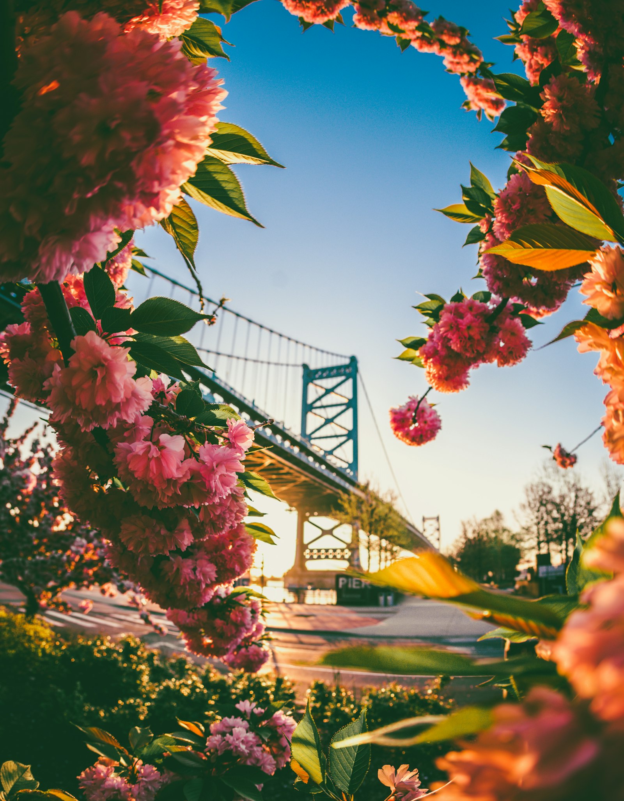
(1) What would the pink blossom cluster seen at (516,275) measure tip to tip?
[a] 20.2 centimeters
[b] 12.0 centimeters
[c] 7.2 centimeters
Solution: b
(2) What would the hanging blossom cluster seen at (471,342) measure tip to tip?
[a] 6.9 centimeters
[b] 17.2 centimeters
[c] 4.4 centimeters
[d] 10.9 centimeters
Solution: d
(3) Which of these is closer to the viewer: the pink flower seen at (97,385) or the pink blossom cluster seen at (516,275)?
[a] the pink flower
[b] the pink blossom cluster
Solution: a
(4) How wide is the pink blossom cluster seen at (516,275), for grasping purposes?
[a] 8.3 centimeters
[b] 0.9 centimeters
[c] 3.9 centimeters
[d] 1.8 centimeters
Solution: a
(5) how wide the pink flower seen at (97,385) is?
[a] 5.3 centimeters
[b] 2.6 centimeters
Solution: a
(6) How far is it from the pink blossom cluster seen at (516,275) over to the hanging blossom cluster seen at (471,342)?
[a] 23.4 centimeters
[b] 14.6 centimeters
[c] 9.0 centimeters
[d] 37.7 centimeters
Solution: c
